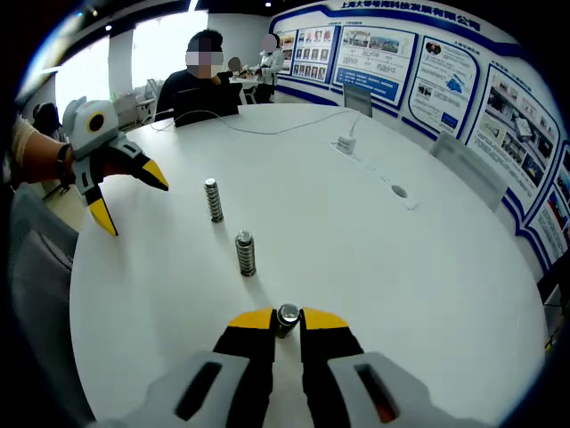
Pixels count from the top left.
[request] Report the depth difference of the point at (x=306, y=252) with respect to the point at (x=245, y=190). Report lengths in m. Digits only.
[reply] -0.064
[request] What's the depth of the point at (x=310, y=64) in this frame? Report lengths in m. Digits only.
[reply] 2.322
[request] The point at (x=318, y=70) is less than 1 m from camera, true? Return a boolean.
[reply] False
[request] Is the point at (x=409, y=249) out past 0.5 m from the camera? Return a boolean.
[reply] False
